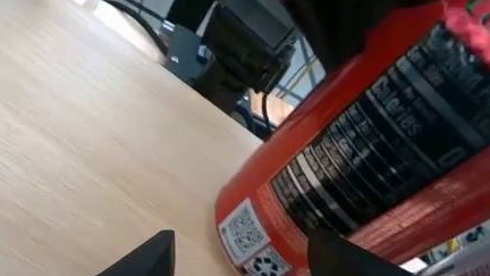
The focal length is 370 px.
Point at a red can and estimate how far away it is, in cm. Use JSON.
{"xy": [430, 136], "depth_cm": 9.9}
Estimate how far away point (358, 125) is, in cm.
11.2
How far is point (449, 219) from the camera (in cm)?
10.3
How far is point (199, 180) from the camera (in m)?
0.173
